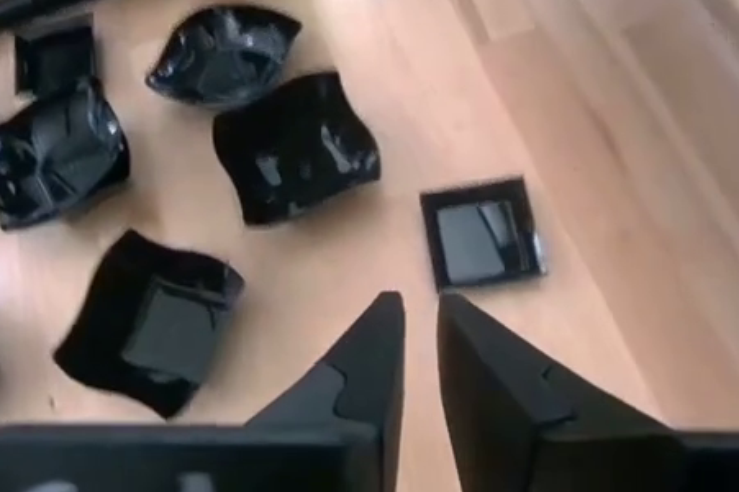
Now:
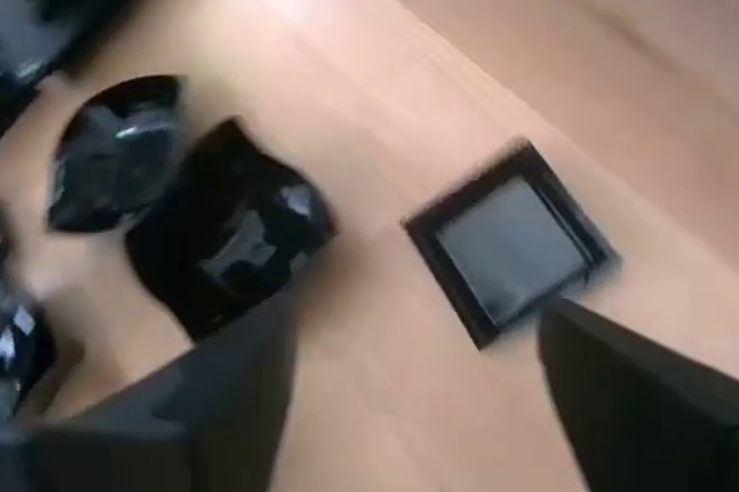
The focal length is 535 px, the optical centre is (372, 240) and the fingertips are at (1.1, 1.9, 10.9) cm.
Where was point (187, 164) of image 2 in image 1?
[284, 88]
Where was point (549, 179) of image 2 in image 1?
[525, 209]
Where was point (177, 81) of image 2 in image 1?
[296, 24]
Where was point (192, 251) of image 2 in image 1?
[259, 148]
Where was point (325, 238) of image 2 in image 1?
[366, 179]
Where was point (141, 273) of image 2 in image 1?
[218, 146]
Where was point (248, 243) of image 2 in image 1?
[301, 160]
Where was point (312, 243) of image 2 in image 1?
[360, 178]
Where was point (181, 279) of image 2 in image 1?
[244, 164]
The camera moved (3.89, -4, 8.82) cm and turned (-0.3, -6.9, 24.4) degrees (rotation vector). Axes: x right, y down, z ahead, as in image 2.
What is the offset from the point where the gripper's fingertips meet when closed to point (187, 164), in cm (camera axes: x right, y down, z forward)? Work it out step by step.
Match in image 1: (284, 88)
Lens distortion: small
With the camera's turn undone = (284, 88) rotated by (0.3, 6.9, -24.4) degrees = (293, 124)
Parallax in x = 293 - 187 = 106 px
Pixels from centre = 293 - 372 = -79 px
Depth = (focal length × move right - pixels from centre × move ahead) / parallax = (535 × 3.89 - (-79) × 8.82) / 106 = (2081.15 - (-696.78)) / 106 = 2777.93 / 106 = 26.2 cm
Right of the camera = (x - centre x) × depth / focal length = (187 - 372) × 26.2 / 535 = -9.1 cm
Down from the camera = (y - centre y) × depth / focal length = (164 - 240) × 26.2 / 535 = -3.7 cm
Offset = (right, down, depth) - fingertips = (-9.1, -3.7, 26.2) - (1.1, 1.9, 10.9) = (-10.2, -5.6, 15.3) cm
Between the fingers? no
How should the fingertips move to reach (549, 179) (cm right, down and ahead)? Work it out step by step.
Match in image 1: (525, 209)
Lens distortion: small
With the camera's turn undone = (525, 209) rotated by (0.3, 6.9, -24.4) degrees = (567, 128)
Parallax in y = 128 - 179 = -51 px
Pixels from centre = 128 - 240 = -112 px
Depth = (focal length × move down - pixels from centre × move ahead) / parallax = (535 × (-4) - (-112) × 8.82) / (-51) = (-2140 - (-987.84)) / (-51) = -1152.16 / (-51) = 22.6 cm
Right of the camera = (x - centre x) × depth / focal length = (549 - 372) × 22.6 / 535 = 7.5 cm
Down from the camera = (y - centre y) × depth / focal length = (179 - 240) × 22.6 / 535 = -2.6 cm
Offset = (right, down, depth) - fingertips = (7.5, -2.6, 22.6) - (1.1, 1.9, 10.9) = (6.4, -4.5, 11.7) cm
Between the fingers? no
